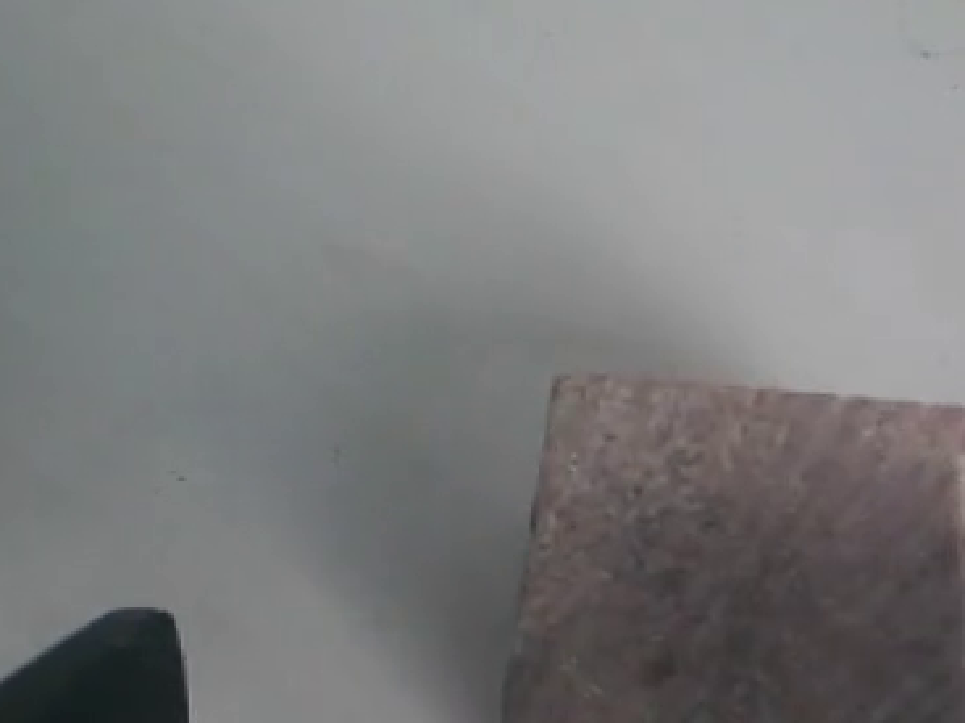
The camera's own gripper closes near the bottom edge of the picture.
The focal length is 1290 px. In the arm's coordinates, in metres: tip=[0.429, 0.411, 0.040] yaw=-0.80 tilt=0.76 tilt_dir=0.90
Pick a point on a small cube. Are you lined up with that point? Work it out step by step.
Small cube: at (745, 648)
Where the gripper would land if lowered straight down: (659, 701)
Error right in the picture ≈ 0.008 m
Error up in the picture ≈ 0.004 m
Picture right, in the arm's axes = (cos(yaw), sin(yaw)) = (cos(-0.80), sin(-0.80)) = (0.697, -0.717)
Picture up, in the arm's axes = (-sin(yaw), cos(yaw)) = (0.717, 0.697)
Move = error right * picture right + error up * picture up = 0.008 * (0.697, -0.717) + 0.004 * (0.717, 0.697) = (0.008, -0.003) m
Target = tip + move = (0.429, 0.411) + (0.008, -0.003) = (0.437, 0.408) m
Length of the move = sqrt(0.008^2 + (-0.003)^2) = 0.009 m
Lined up (within 0.02 m)? 0.009 < 0.02, so yes
